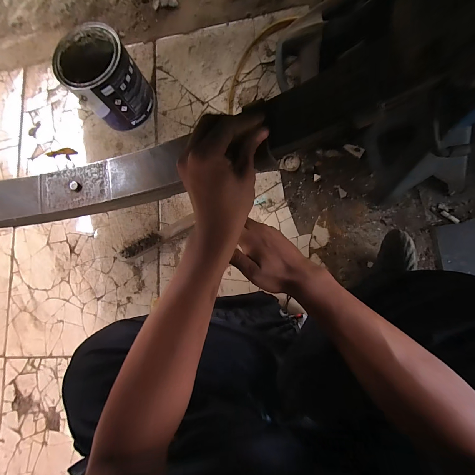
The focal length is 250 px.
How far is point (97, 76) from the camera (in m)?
0.519
